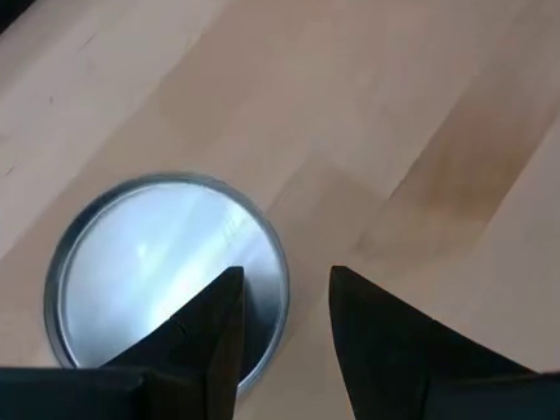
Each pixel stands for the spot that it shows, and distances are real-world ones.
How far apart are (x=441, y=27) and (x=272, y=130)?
11.8cm

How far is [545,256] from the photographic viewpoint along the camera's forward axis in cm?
22.0

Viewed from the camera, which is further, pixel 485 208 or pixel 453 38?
pixel 453 38

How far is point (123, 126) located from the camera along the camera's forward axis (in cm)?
22.6

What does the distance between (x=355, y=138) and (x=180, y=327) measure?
0.595ft

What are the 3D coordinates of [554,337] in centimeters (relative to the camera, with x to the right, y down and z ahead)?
(13.0, 6.1, 21.0)

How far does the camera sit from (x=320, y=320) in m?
0.206

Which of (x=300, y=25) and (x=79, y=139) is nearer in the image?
(x=79, y=139)

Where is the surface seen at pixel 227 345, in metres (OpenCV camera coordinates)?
(-0.009, 0.024, 0.074)

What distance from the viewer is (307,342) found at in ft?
0.667

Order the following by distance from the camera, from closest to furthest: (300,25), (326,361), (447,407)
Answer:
(447,407), (326,361), (300,25)

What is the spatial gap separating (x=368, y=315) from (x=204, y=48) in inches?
8.13

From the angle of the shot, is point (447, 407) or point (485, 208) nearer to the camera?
point (447, 407)

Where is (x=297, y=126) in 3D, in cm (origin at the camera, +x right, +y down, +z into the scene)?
(0.9, -4.6, 23.2)

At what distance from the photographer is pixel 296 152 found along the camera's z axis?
22.8 centimetres

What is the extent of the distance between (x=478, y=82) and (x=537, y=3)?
0.219 ft

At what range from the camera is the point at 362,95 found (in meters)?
0.238

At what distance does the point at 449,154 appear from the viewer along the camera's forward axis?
0.232 meters

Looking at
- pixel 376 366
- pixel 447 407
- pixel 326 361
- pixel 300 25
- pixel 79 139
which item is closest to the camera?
pixel 447 407

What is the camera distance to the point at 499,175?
0.755 ft

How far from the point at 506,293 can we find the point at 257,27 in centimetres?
19.6

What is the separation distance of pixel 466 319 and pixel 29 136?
24.8 centimetres

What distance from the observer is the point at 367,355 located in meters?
0.082
